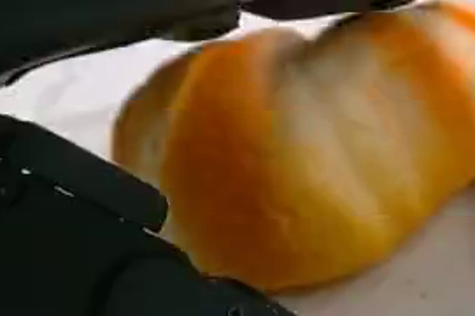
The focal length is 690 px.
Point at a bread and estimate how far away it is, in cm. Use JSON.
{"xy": [298, 153], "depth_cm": 14.2}
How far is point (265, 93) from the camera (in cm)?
14.2
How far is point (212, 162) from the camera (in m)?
0.143
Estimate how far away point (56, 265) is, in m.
0.089
